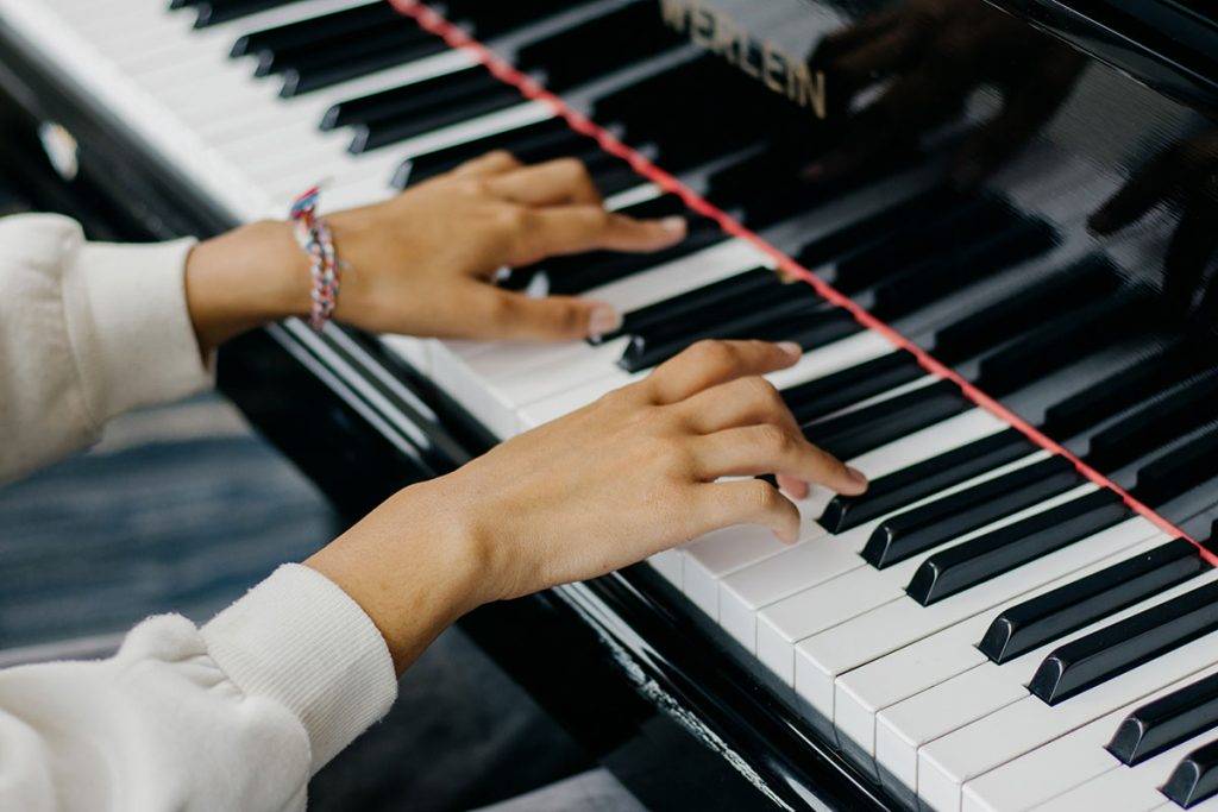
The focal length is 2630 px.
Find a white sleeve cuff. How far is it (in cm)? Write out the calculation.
Pixel: (307, 656)
Edges: (242, 598), (381, 717)
Span in the image = sqrt((381 - 242)**2 + (717 - 598)**2) = 183 px
Actual span ~ 6.2 cm
Distance = focal length * actual span / span in the image = 2630 * 6.2 / 183 = 89.1 cm
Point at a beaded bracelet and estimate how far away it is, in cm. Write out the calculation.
Pixel: (318, 256)
Edges: (307, 192), (324, 326)
Span in the image = sqrt((324 - 307)**2 + (326 - 192)**2) = 135 px
Actual span ~ 5.5 cm
Distance = focal length * actual span / span in the image = 2630 * 5.5 / 135 = 107.1 cm
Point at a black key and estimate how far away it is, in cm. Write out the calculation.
Pixel: (1088, 599)
Edges: (979, 648), (1197, 553)
Span in the image = sqrt((1197 - 979)**2 + (648 - 553)**2) = 238 px
Actual span ~ 8.0 cm
Distance = focal length * actual span / span in the image = 2630 * 8.0 / 238 = 88.4 cm
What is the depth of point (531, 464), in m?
0.926
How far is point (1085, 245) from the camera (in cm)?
92.2
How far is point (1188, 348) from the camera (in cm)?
90.1
